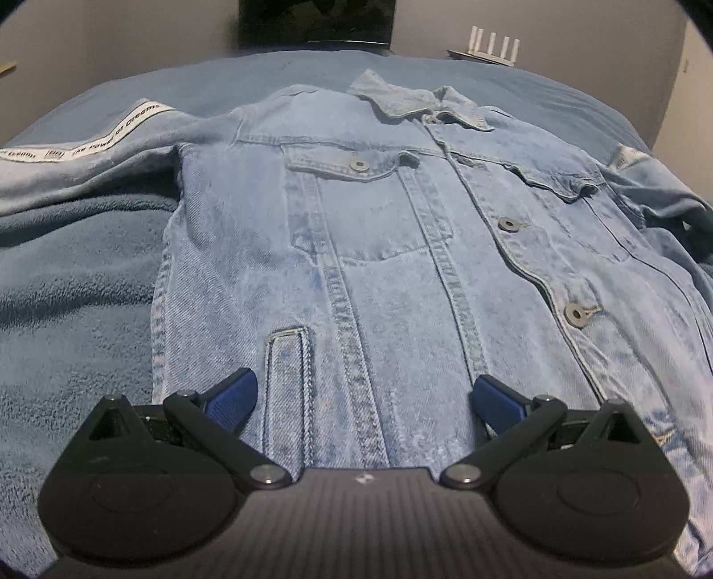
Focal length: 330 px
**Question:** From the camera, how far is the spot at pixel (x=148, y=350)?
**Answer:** Approximately 13.8 centimetres.

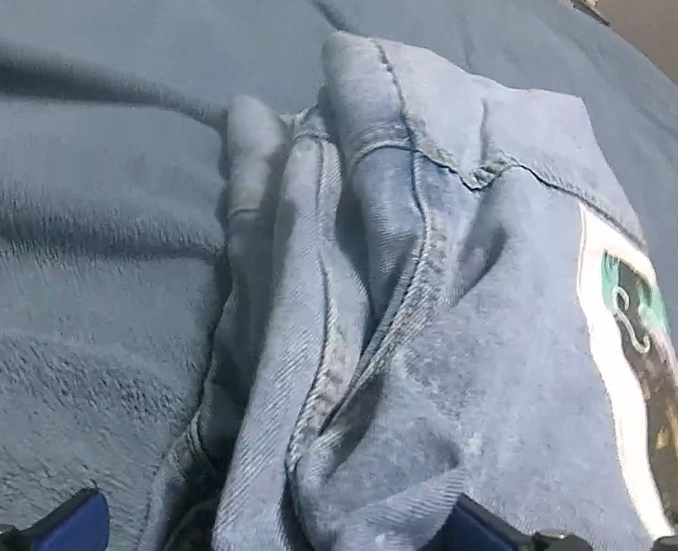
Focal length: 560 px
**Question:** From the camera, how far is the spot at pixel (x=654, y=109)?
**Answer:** Approximately 88.3 centimetres.

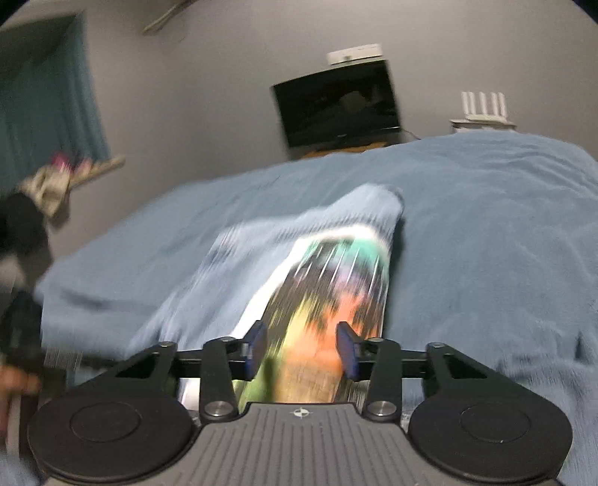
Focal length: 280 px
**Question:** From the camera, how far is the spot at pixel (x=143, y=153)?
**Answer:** Approximately 197.4 centimetres.

